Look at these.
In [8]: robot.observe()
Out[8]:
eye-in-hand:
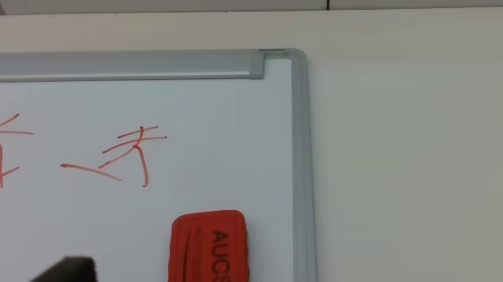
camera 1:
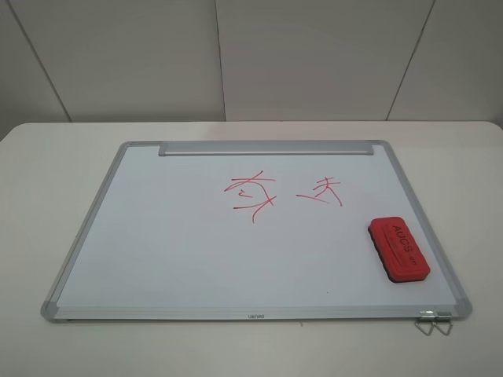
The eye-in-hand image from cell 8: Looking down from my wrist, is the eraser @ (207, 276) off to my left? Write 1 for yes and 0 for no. 1
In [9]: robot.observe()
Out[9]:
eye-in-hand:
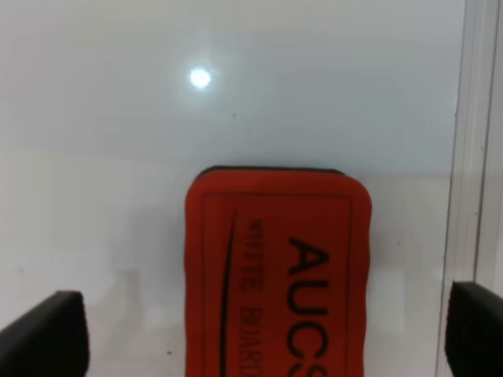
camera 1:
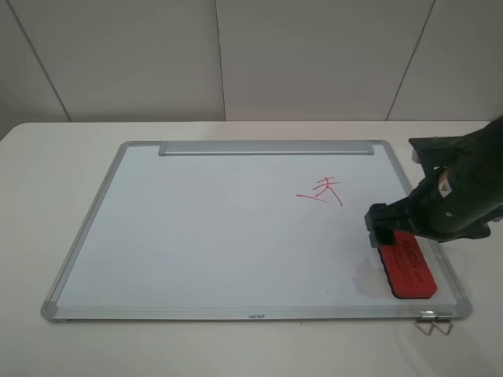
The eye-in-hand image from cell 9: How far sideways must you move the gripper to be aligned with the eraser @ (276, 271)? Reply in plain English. Something like 0.006 meters to the right.
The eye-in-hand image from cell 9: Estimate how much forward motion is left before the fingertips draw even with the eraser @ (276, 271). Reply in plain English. 0.035 meters forward.
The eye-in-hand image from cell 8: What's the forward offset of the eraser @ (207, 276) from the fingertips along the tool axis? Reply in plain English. The eraser @ (207, 276): 0.218 meters.
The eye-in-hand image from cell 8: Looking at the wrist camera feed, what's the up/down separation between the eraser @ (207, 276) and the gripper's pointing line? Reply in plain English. You need 0.163 meters down.
